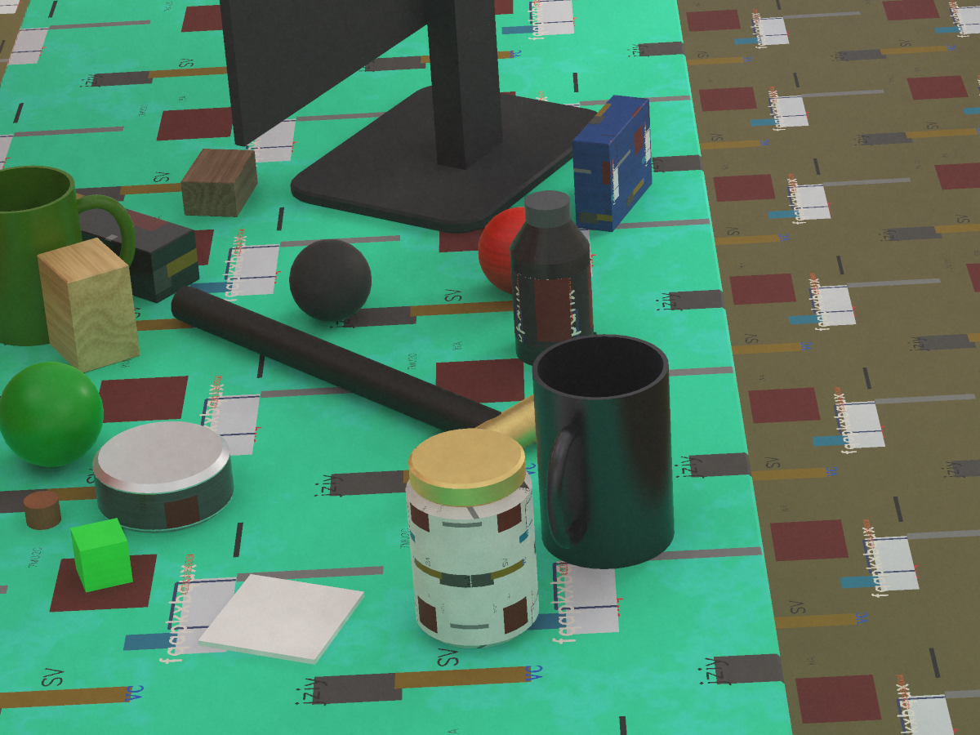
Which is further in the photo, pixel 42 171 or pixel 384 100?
pixel 384 100

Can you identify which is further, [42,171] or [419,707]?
[42,171]

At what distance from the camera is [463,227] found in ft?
7.165

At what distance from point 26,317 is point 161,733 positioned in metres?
0.487

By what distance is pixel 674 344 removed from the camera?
2.020 m

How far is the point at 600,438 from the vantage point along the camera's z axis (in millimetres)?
1736

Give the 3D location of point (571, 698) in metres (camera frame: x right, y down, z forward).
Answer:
(0.045, 0.183, 1.664)

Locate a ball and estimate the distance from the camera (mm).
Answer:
[330, 280], 2042 mm

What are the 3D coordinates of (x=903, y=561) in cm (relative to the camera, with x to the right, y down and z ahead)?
(40.0, 18.7, 291.2)

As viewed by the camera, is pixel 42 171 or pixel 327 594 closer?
pixel 327 594

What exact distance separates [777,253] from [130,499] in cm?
177.9

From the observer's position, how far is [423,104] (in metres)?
2.373

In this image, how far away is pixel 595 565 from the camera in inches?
70.01

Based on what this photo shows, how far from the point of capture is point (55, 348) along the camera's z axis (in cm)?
206.2

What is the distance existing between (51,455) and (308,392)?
18.7 cm

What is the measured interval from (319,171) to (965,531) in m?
0.955

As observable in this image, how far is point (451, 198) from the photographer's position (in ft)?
7.273

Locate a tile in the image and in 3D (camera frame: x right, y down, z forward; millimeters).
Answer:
(282,619), at (-120, 146, 1745)

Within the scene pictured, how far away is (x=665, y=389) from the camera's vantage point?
1750 mm
